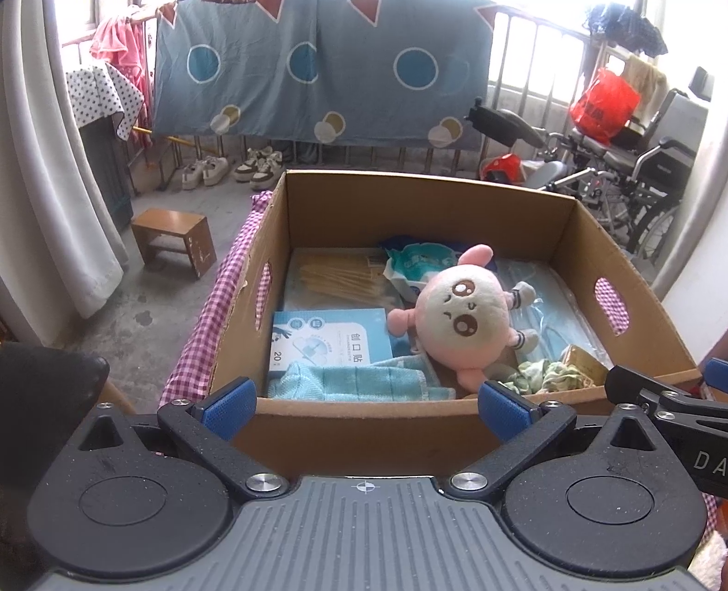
greater camera distance (the small wooden stool seen at x=172, y=221, the folded light-blue towel seen at x=352, y=382): the small wooden stool
the blue plaster packet seen at x=329, y=338 distance from lens: 30.3 cm
far object the blue sheet seen at x=320, y=70 vs the open cardboard box seen at x=412, y=200: the blue sheet
lens-to-purple checked cloth seen at x=214, y=311 distance: 31.7 cm
the wipes pack seen at x=419, y=265 distance from lens: 35.7 cm
the crumpled green cloth seen at x=542, y=375 z distance from camera: 24.8 cm
